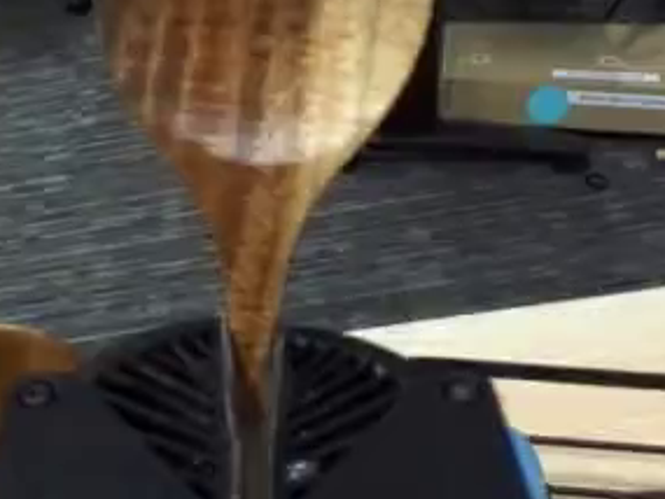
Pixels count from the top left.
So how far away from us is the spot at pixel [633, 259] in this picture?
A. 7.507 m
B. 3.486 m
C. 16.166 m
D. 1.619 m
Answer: D. 1.619 m
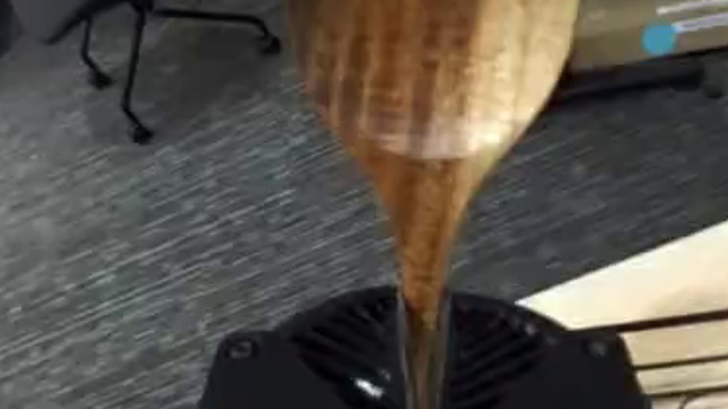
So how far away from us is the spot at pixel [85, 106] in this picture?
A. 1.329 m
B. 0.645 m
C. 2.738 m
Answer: C. 2.738 m
